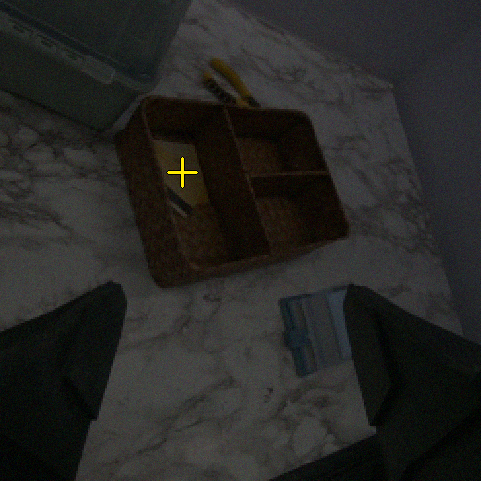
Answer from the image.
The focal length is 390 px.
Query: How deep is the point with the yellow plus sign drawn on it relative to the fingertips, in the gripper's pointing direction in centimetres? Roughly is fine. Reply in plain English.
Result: About 30 cm, forward only.
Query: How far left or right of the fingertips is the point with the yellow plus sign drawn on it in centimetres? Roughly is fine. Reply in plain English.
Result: Roughly 8 cm to the left for the point with the yellow plus sign drawn on it.
